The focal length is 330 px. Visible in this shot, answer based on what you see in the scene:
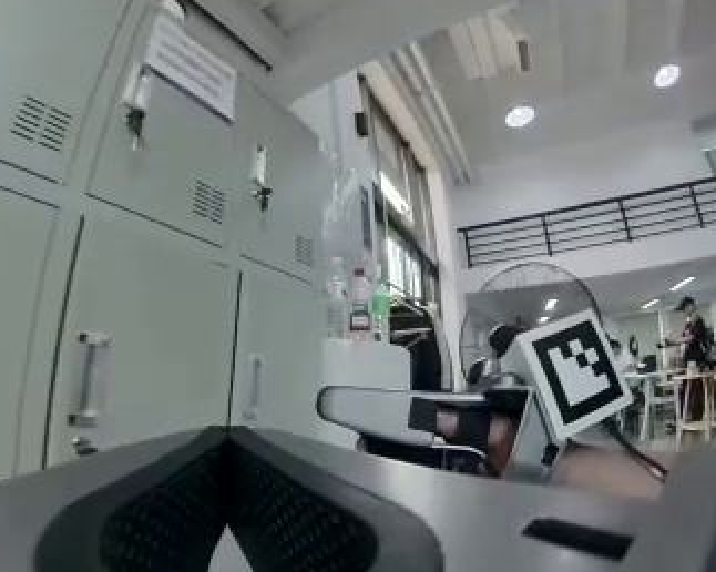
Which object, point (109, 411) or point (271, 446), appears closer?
point (271, 446)

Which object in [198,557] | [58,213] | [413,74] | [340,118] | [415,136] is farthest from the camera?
[415,136]

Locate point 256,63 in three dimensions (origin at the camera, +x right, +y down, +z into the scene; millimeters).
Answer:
(-442, -1154, 1473)

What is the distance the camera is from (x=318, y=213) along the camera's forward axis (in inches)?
33.49

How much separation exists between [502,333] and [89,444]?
1.687m

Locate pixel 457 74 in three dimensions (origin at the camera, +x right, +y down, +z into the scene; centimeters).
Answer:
(171.1, -309.1, 483.0)

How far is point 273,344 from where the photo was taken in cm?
62.8

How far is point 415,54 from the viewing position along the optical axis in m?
4.128

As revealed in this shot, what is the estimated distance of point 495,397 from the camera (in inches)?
8.58

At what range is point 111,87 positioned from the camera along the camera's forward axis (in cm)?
34.3

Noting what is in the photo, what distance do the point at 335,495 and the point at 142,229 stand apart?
0.437 meters

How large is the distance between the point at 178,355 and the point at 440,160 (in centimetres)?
663.0

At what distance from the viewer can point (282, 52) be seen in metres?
1.525

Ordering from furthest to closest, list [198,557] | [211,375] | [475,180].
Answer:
1. [475,180]
2. [211,375]
3. [198,557]

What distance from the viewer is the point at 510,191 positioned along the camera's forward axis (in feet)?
21.563

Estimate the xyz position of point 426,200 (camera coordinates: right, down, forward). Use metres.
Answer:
(1.298, -1.530, 6.388)

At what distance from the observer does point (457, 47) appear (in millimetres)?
4372

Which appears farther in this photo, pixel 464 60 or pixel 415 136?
pixel 415 136

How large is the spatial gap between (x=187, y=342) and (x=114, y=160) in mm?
285

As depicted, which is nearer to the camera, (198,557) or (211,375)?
(198,557)

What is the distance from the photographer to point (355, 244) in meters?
1.215

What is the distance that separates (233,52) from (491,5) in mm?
1196

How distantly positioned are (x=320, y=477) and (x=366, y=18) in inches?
71.80
